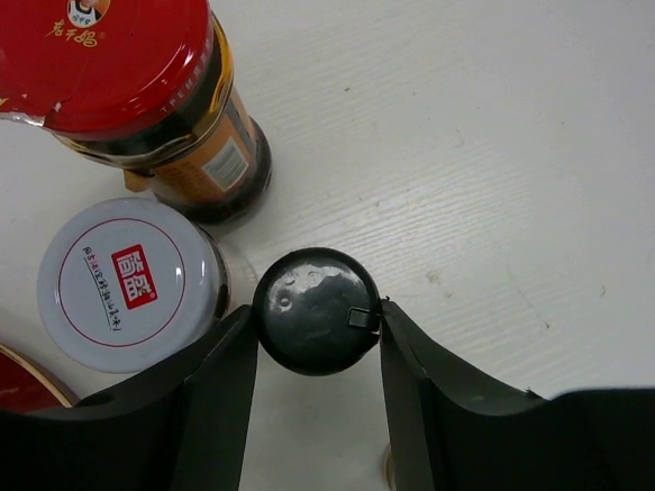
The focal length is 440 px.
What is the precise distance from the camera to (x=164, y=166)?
15.9cm

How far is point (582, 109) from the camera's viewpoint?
259mm

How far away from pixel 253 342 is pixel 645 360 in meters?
0.222

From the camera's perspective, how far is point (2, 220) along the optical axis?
25.5 cm

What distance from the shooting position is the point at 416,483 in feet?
0.269

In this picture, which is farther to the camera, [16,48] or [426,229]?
[426,229]

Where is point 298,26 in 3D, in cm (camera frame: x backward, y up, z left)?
(-27.2, 13.4, 1.8)

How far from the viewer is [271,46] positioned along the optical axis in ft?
0.886

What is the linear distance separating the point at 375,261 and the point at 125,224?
135 mm

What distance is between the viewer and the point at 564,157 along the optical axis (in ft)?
0.834

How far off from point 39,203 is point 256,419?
0.175 meters

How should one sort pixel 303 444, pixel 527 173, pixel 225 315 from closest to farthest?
pixel 225 315, pixel 303 444, pixel 527 173

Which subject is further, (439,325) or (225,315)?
(439,325)

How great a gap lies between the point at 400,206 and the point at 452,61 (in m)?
0.096

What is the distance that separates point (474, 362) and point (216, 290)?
150 mm

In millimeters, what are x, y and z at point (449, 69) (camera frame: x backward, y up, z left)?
(-265, 106, -73)

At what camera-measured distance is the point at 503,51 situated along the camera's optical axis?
26.6 cm

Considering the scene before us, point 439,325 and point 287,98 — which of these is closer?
point 439,325

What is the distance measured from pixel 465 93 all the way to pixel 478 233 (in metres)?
0.084

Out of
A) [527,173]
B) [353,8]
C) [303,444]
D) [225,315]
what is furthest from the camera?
[353,8]

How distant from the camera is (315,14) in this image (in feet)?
0.896

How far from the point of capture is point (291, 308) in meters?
0.140

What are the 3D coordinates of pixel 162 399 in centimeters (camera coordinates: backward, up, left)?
(-7.3, -2.6, 2.7)
